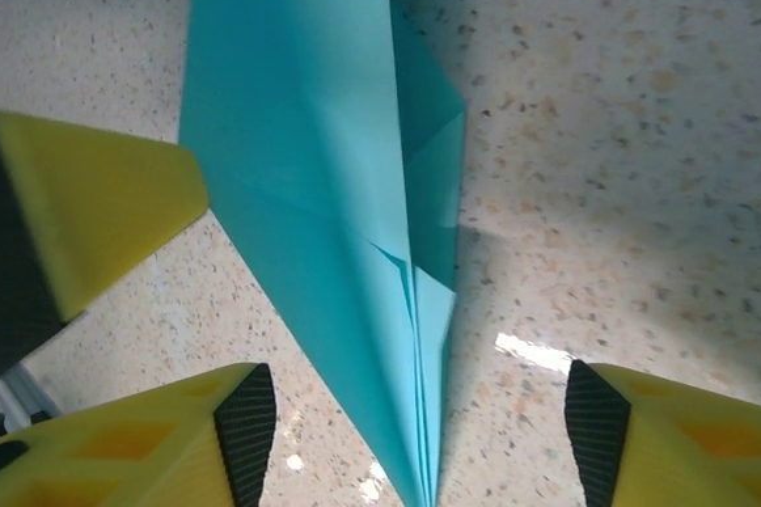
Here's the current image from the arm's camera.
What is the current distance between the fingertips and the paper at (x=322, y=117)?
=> Approximately 83 mm.
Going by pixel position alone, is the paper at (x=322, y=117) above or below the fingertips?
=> Above.
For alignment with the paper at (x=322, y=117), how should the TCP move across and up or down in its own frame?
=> Left: 27 mm, up: 28 mm.
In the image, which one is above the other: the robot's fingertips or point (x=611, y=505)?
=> The robot's fingertips.
